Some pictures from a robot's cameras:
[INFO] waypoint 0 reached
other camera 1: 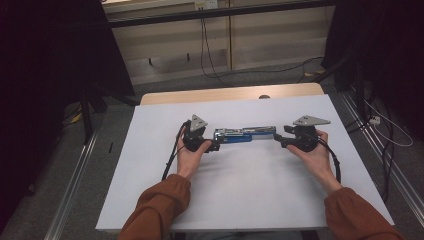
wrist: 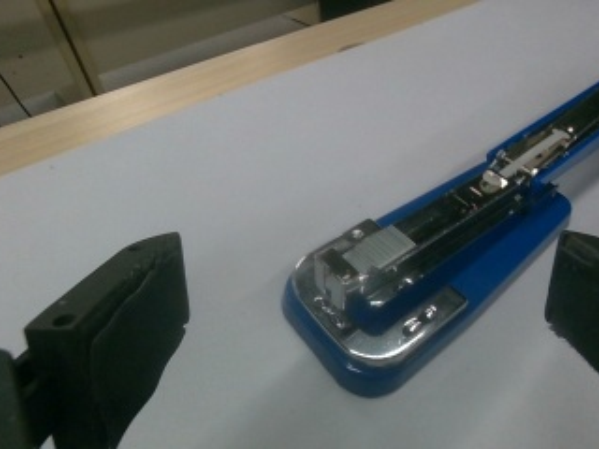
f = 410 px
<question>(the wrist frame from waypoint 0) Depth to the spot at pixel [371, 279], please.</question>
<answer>about 128 millimetres</answer>
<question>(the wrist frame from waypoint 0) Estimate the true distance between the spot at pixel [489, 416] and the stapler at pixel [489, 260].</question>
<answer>about 58 millimetres</answer>
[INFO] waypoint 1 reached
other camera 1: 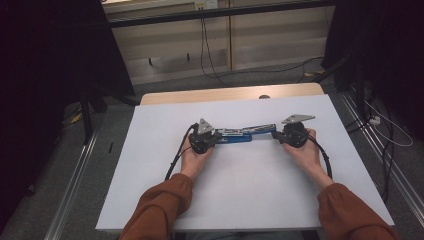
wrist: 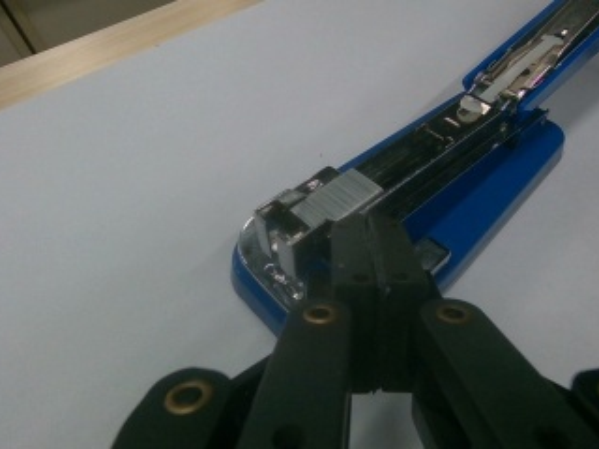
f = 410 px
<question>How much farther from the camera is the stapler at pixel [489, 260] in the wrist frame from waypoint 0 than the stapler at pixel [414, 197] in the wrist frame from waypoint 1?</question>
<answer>39 millimetres</answer>
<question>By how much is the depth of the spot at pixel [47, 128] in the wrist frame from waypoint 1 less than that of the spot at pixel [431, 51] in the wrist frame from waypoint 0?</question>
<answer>111 millimetres</answer>
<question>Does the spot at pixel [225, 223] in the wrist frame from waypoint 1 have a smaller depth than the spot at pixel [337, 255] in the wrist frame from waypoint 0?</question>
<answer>no</answer>
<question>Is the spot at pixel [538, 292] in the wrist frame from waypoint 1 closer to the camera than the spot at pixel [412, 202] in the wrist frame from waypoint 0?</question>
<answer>yes</answer>
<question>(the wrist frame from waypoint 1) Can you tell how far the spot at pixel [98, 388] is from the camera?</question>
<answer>about 117 millimetres</answer>
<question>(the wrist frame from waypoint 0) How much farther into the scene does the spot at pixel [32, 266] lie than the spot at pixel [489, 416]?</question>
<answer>about 57 millimetres</answer>
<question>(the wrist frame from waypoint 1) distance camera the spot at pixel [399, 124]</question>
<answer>about 179 millimetres</answer>
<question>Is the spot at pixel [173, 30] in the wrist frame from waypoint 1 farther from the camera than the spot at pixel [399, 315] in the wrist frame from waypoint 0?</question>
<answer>yes</answer>
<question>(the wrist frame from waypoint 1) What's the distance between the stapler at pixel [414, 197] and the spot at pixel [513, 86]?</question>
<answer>about 60 millimetres</answer>
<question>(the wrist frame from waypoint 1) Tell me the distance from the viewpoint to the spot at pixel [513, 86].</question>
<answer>about 137 millimetres</answer>
